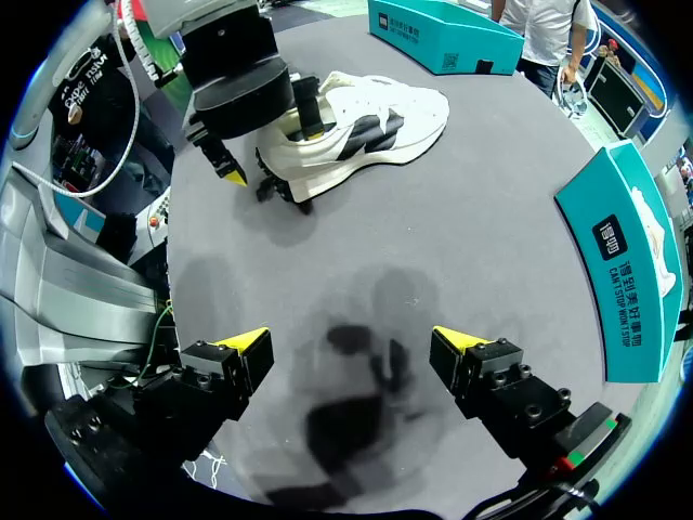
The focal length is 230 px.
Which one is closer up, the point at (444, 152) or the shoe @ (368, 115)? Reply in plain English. In the comparison between the point at (444, 152) and the shoe @ (368, 115), the closer to the camera is the shoe @ (368, 115).
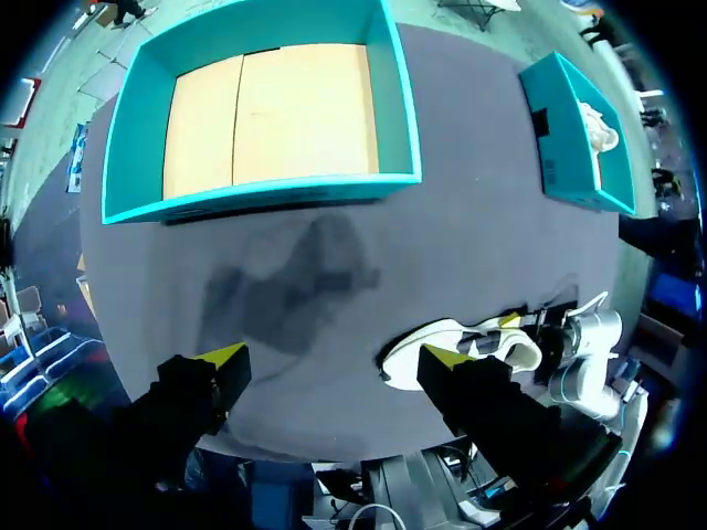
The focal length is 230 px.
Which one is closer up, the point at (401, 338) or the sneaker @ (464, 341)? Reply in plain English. In the comparison between the point at (401, 338) and the sneaker @ (464, 341), the closer to the camera is the sneaker @ (464, 341).
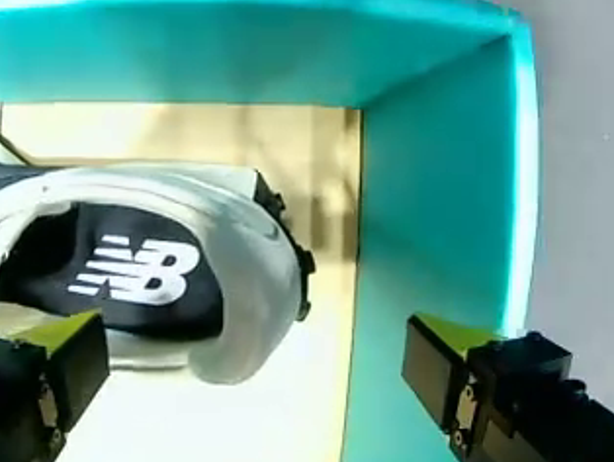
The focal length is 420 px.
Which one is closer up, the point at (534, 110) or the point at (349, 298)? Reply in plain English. In the comparison between the point at (534, 110) and the point at (349, 298), the closer to the camera is the point at (534, 110).
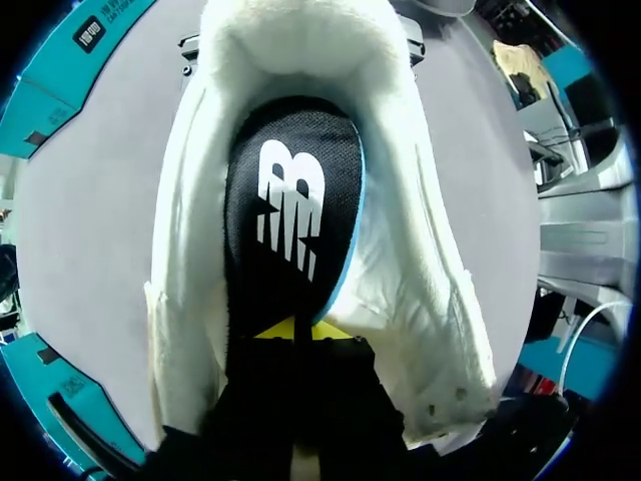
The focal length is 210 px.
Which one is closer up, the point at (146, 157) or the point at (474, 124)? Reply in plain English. In the comparison between the point at (146, 157) and the point at (474, 124), the closer to the camera is the point at (146, 157).
